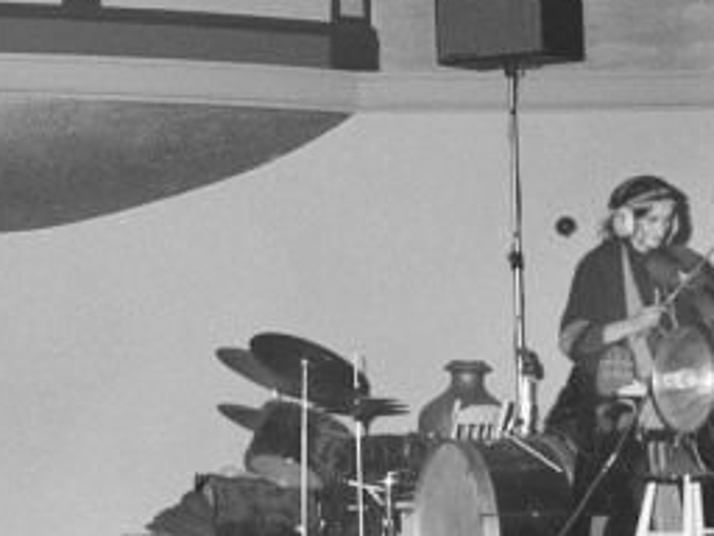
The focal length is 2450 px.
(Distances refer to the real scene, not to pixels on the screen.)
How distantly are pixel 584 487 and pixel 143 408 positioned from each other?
10.5ft

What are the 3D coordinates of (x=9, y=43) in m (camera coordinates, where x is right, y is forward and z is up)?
(-1.39, 9.88, 0.90)

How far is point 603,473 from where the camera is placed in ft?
26.5

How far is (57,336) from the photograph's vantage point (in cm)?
1087

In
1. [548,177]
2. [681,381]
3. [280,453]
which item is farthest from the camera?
[548,177]

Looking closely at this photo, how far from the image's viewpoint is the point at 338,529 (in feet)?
30.2

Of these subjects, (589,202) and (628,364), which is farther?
(589,202)

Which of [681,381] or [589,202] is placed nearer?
[681,381]

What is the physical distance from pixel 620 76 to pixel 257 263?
1.81 m

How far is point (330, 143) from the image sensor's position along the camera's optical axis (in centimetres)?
1086

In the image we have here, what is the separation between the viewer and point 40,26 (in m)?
9.92

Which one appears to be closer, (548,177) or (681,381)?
(681,381)

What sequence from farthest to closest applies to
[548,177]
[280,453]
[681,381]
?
[548,177] → [280,453] → [681,381]

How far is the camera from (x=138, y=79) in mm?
10021

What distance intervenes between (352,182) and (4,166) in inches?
61.7

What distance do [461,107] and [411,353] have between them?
1.11m

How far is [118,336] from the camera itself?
1091 cm

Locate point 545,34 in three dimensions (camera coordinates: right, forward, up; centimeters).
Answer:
(74, 964, 92)

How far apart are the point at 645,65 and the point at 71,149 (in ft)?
8.43

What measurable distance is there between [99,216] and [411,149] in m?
1.41

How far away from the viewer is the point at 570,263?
36.0 ft

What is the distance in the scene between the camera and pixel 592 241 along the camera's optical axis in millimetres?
11057

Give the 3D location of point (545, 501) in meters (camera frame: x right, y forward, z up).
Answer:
(0.64, 8.27, -0.79)
